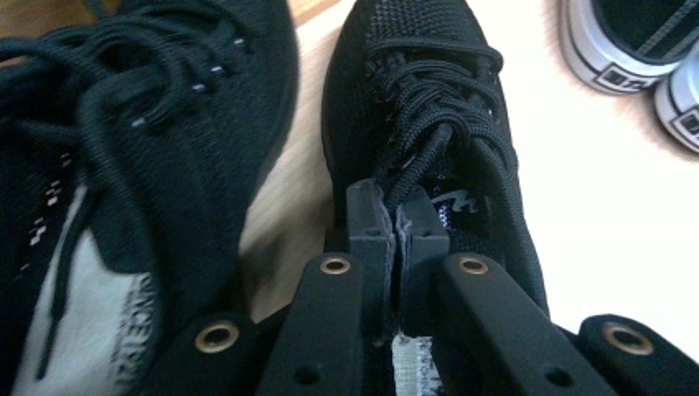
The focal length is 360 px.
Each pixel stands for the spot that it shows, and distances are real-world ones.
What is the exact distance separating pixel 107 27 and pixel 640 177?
0.916ft

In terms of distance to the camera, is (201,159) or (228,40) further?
(228,40)

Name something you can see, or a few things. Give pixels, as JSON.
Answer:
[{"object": "laces", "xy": [429, 106]}]

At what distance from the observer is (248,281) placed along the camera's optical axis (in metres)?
0.186

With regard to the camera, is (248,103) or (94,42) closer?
(94,42)

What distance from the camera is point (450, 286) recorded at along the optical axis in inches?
2.76

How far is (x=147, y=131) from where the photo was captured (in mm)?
102

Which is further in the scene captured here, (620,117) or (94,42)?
(620,117)

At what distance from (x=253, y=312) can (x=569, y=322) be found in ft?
0.543

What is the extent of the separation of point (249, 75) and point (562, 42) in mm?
220

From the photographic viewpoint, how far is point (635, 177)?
0.218 m

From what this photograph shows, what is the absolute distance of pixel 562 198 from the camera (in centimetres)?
21.0

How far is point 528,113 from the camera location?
229mm

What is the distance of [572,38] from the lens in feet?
0.771

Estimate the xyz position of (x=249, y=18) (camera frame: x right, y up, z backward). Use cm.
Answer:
(-4.3, 7.8, -15.5)

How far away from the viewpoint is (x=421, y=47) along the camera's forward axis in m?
0.131

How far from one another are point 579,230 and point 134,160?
8.71 inches

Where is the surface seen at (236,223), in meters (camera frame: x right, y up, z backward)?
(-0.043, -0.009, -0.135)
